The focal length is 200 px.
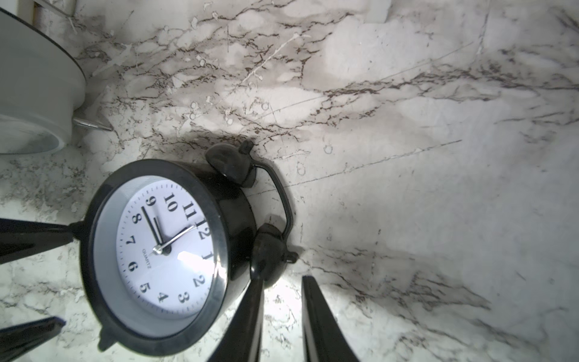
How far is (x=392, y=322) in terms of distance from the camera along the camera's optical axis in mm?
124

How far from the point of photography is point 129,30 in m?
0.18

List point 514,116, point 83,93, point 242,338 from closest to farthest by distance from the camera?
1. point 242,338
2. point 514,116
3. point 83,93

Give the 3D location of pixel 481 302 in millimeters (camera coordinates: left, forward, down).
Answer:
(-112, 114, 67)

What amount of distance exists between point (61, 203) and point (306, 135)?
23.8cm

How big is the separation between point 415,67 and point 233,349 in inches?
6.41

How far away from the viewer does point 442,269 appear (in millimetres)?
119

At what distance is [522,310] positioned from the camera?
0.360 feet

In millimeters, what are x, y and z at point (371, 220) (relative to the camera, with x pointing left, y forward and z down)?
(-57, 129, 27)

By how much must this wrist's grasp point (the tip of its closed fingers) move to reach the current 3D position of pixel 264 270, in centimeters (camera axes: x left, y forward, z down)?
(1.1, 2.4, 0.1)

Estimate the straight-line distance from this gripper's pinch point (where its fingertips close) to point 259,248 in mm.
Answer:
32

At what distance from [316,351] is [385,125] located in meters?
0.12

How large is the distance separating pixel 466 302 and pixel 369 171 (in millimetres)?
87

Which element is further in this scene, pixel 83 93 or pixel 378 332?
pixel 83 93

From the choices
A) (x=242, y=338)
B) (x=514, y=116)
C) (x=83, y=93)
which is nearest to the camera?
(x=242, y=338)

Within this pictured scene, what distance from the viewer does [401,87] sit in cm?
12.9

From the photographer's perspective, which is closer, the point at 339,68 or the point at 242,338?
the point at 242,338

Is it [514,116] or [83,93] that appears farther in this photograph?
[83,93]

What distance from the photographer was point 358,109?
0.440 feet

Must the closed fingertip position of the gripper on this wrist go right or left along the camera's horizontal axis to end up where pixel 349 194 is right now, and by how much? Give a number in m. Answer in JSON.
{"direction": "right", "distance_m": 0.043}

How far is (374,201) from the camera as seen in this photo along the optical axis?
0.13 m

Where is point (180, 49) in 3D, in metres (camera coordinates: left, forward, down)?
(0.085, 0.169, -0.098)

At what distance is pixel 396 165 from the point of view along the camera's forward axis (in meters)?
0.13

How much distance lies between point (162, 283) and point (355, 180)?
13.8 cm

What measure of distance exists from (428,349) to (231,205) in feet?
0.46

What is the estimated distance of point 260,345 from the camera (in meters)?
0.09

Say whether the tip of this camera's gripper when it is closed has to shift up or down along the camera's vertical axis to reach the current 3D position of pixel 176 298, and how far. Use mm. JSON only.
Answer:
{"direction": "down", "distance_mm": 20}
